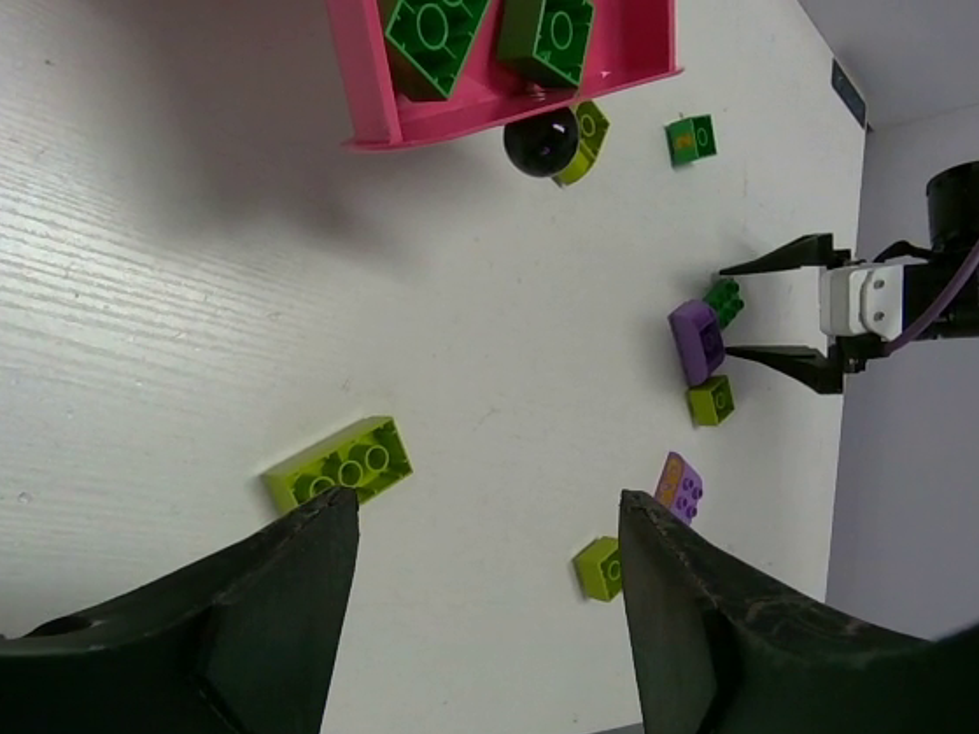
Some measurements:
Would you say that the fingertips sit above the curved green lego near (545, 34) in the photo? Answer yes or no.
No.
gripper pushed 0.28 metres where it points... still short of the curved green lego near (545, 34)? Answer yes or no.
No.
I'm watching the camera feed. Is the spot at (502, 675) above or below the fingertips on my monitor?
Below.
